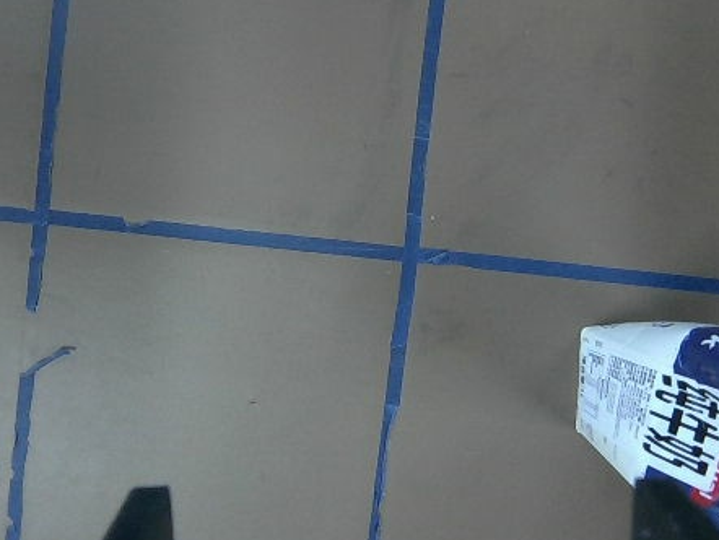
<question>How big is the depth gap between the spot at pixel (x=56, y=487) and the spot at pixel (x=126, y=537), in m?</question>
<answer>0.387 m</answer>
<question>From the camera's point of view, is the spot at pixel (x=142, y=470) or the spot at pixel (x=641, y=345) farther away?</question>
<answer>the spot at pixel (x=142, y=470)</answer>
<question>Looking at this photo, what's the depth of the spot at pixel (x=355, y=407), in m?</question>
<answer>0.510 m</answer>
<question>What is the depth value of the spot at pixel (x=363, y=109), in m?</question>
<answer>0.486 m</answer>
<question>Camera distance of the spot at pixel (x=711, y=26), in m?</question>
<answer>0.484 m</answer>
